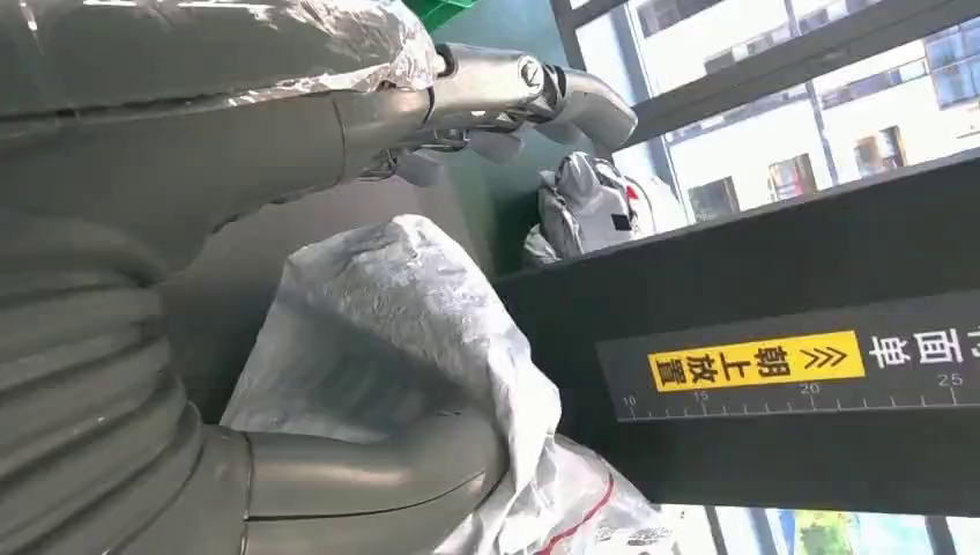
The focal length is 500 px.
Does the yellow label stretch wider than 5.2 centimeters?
No.
